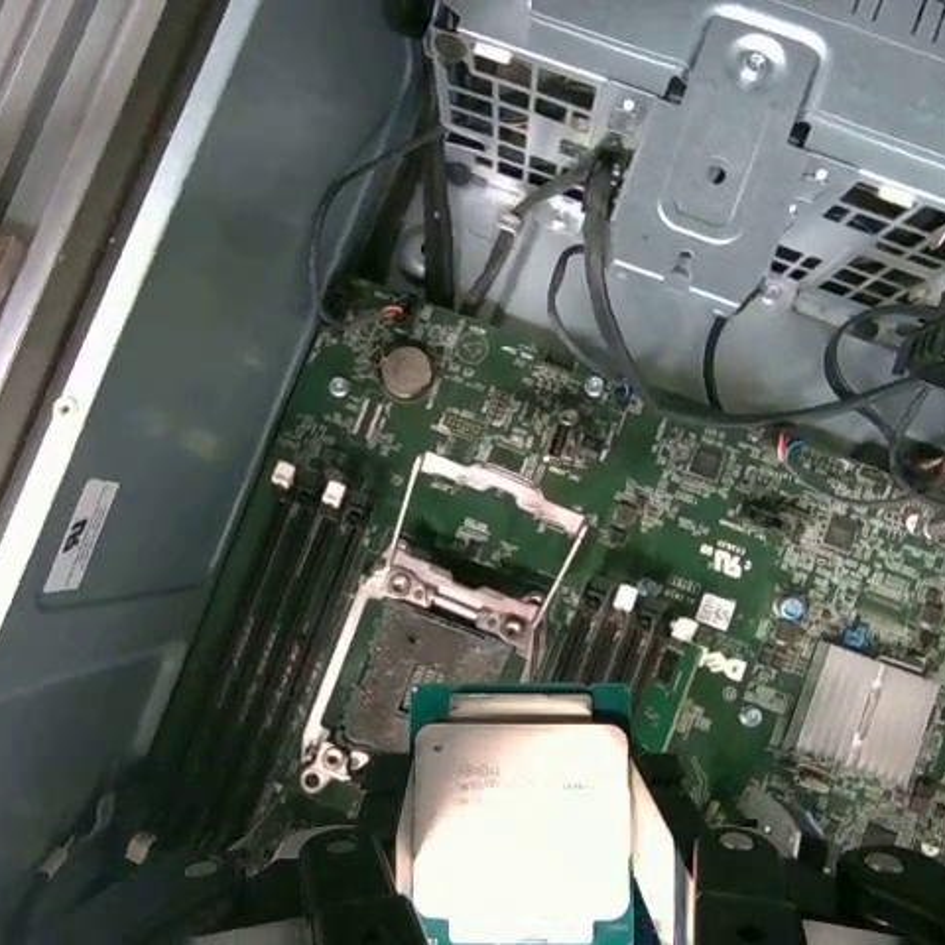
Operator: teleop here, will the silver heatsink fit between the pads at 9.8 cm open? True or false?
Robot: True
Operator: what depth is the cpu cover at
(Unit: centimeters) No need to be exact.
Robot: 31
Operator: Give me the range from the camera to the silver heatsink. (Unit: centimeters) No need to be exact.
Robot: 29
